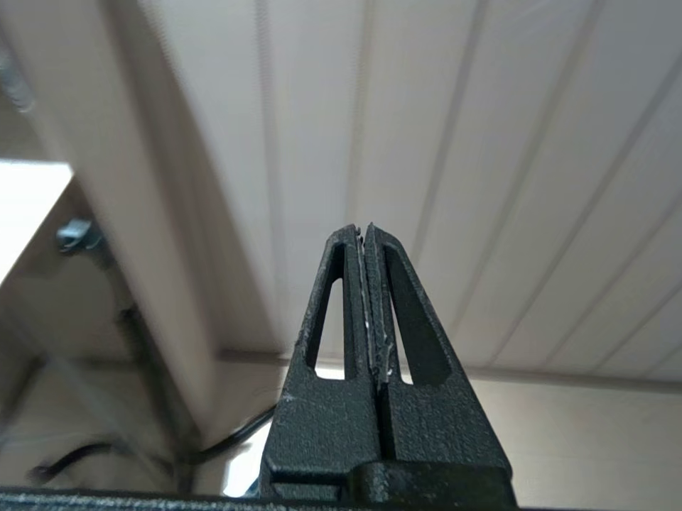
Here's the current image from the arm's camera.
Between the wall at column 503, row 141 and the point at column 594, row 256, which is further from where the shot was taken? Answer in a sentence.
As for the point at column 594, row 256 and the wall at column 503, row 141, the farther away is the point at column 594, row 256.
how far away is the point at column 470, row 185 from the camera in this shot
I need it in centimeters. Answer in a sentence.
The z-distance from the camera to the point at column 470, row 185 is 67.5 cm.
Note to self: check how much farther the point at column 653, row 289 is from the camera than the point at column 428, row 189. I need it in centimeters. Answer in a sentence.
Depth-wise, the point at column 653, row 289 exceeds the point at column 428, row 189 by 12.7 cm.
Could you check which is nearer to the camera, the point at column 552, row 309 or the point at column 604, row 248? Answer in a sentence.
The nearer to the camera, of the point at column 552, row 309 and the point at column 604, row 248, is the point at column 604, row 248.
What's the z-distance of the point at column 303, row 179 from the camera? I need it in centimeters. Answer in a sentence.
The point at column 303, row 179 sits 69.6 cm from the camera.
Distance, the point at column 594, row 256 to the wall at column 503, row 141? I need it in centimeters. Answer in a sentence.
Taking depth into account, the point at column 594, row 256 and the wall at column 503, row 141 are 29.1 cm apart.
